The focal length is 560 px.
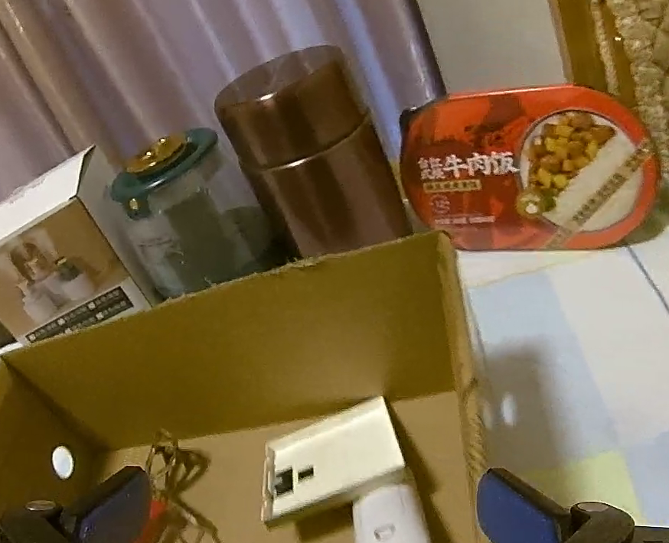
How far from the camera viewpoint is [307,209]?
1.454 ft

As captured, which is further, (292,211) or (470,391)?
(292,211)

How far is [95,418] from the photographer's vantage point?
41.2 centimetres

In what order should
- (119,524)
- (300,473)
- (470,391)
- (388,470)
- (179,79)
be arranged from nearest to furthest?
(119,524), (470,391), (388,470), (300,473), (179,79)

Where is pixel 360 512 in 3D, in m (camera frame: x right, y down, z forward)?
(0.015, 0.131, 0.294)

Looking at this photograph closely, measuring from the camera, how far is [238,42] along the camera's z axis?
4.015ft

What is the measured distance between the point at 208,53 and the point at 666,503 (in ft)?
4.112

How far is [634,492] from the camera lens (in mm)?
270

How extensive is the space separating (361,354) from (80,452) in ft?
0.848

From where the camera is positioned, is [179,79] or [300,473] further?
[179,79]

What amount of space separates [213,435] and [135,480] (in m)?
0.316

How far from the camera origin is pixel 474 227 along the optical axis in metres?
0.466

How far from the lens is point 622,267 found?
403 millimetres

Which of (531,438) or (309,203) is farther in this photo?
(309,203)

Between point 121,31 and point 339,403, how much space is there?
1.150 meters

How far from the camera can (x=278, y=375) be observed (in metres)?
0.369

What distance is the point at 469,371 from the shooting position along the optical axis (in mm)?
220

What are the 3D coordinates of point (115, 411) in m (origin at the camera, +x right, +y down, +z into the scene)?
(-0.166, 0.104, 0.405)

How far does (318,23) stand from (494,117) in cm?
90.5

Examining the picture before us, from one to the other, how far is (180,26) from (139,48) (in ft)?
0.368

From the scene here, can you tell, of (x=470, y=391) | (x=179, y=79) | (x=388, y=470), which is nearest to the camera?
(x=470, y=391)

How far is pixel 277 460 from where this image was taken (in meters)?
0.367

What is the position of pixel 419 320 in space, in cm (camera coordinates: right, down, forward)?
(5.0, 2.8, 33.3)
